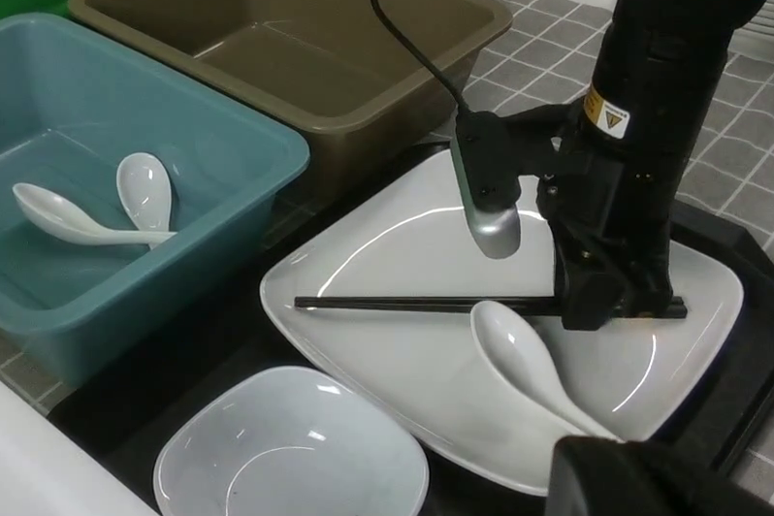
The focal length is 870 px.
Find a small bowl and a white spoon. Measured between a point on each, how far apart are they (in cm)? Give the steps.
Small bowl: at (292, 468), depth ≈ 47.4 cm
White spoon: at (142, 177), depth ≈ 63.6 cm
Difference across the image ≈ 20.5 cm
Depth difference = 63.6 - 47.4 = 16.2 cm
Total distance = √(difference across the image² + depth difference²) = √(20.5² + 16.2²) = 26.1 cm
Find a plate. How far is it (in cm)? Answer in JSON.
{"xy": [396, 250], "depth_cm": 59.4}
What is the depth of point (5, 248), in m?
0.614
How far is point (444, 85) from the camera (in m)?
0.641
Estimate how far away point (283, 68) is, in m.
0.776
